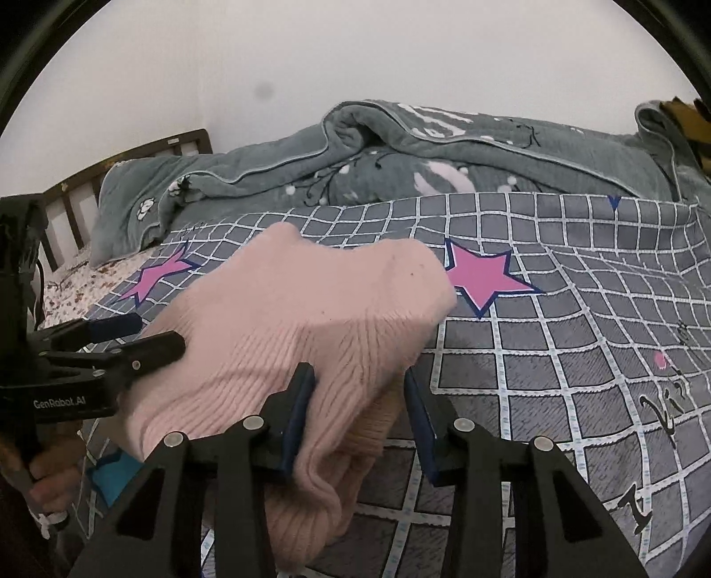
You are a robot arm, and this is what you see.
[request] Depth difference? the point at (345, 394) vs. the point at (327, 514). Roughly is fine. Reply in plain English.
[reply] Relative to the point at (327, 514), the point at (345, 394) is further back by 3 centimeters.
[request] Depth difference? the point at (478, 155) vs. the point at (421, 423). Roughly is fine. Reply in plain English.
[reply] Relative to the point at (421, 423), the point at (478, 155) is further back by 26 centimeters.
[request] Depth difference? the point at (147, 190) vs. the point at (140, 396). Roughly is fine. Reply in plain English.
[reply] Relative to the point at (140, 396), the point at (147, 190) is further back by 47 centimeters.
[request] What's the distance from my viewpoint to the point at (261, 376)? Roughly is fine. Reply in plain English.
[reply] The range from the camera to the point at (261, 376) is 12 centimeters.
